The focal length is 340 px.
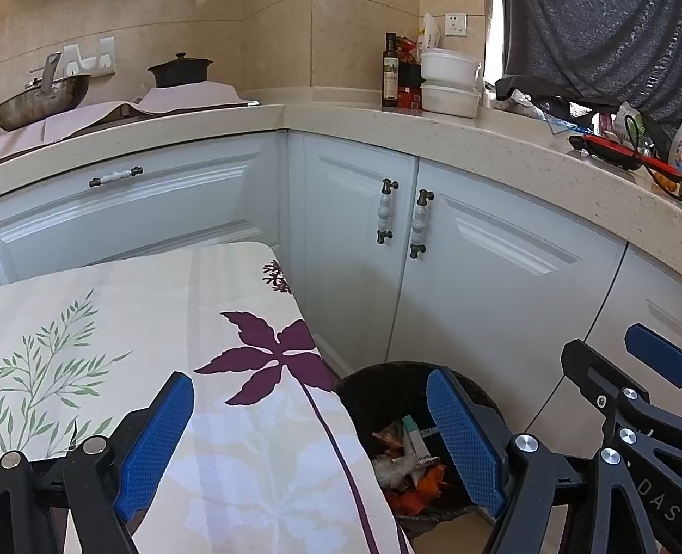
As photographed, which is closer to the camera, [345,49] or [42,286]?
[42,286]

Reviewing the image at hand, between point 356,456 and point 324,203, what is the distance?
24.34 inches

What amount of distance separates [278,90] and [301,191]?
0.408 meters

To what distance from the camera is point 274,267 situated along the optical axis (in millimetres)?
400

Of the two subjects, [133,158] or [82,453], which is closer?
[82,453]

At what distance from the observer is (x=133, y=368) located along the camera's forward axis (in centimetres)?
23.9

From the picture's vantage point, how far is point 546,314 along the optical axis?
398 mm

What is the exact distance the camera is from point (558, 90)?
2.108ft

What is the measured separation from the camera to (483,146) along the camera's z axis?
0.377m

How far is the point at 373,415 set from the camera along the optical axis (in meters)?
0.518

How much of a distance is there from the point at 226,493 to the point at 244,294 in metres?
0.218

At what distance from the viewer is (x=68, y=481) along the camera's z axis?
45 mm

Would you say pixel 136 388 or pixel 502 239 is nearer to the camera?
pixel 136 388

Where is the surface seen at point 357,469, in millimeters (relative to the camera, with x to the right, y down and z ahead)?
(13, 121, 186)

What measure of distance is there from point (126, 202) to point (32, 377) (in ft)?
1.606

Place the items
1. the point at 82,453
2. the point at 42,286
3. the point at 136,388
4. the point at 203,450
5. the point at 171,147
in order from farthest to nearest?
the point at 171,147, the point at 42,286, the point at 136,388, the point at 203,450, the point at 82,453

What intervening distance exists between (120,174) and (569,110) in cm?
109.3

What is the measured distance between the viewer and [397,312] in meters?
0.654

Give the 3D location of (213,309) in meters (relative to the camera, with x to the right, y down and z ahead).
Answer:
(-0.129, 0.033, 0.320)

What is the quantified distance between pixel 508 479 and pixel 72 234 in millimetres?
772

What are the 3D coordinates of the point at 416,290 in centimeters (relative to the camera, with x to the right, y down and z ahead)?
(13.7, 2.4, 59.7)

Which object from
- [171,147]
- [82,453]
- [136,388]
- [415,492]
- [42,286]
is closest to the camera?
[82,453]

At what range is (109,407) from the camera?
200mm
